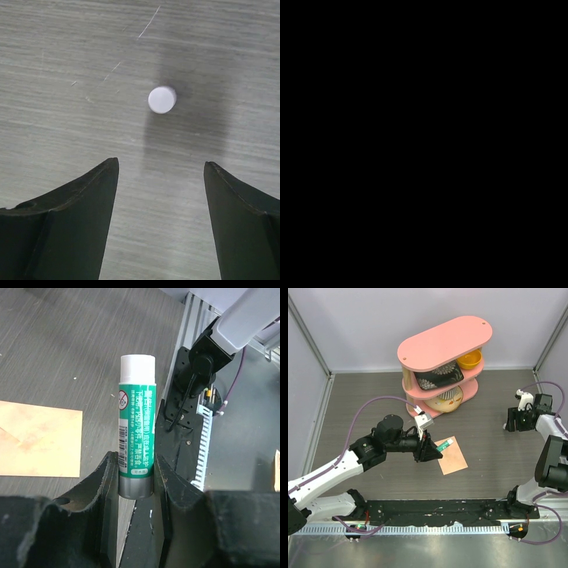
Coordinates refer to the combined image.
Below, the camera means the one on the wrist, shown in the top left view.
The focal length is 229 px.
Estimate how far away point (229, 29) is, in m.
0.171
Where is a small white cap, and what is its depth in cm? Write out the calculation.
Pixel: (162, 100)
Edges: (148, 100), (176, 100)
Span in pixels = 176 − 148 = 28 px
True span ≈ 2.1 cm
Distance from the camera = focal length × true span ÷ span in pixels = 229 × 2.1 ÷ 28 = 17.2 cm
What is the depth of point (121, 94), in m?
0.195
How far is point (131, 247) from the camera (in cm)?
23.4
